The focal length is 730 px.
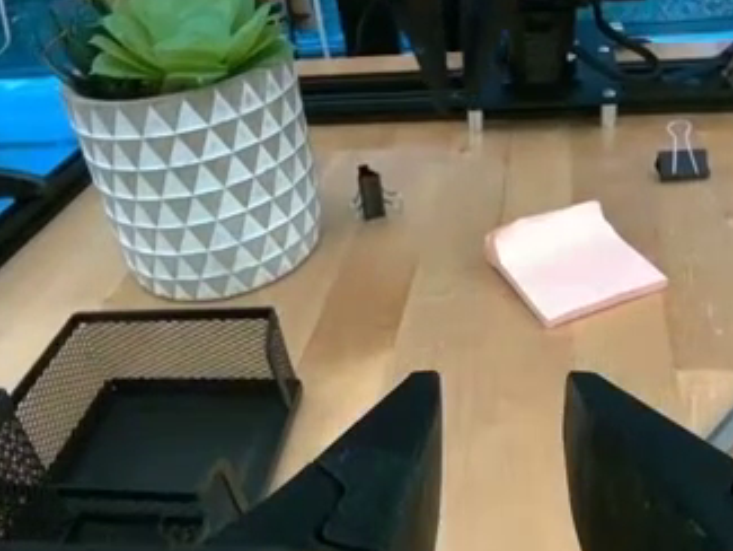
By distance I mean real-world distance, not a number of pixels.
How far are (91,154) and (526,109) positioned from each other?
0.34m

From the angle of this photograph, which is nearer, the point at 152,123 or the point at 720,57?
the point at 152,123

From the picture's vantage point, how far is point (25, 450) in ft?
0.83

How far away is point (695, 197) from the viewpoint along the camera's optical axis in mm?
462

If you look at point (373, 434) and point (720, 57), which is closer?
point (373, 434)

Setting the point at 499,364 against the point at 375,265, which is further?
the point at 375,265

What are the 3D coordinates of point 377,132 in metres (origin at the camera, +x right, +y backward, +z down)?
(0.010, -0.610, -0.119)

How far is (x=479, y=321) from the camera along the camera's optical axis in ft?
1.27

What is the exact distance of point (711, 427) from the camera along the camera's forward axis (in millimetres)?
305

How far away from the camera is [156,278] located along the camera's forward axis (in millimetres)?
425

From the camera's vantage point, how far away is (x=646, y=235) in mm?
433

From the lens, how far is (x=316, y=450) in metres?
0.33

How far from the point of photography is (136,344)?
35.7cm

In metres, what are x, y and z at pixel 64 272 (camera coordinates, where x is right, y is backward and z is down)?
(-0.197, -0.491, -0.002)

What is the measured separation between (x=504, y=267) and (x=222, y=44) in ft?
0.63

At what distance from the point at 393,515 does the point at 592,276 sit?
1.158 ft

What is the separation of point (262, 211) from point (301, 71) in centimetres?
35.3
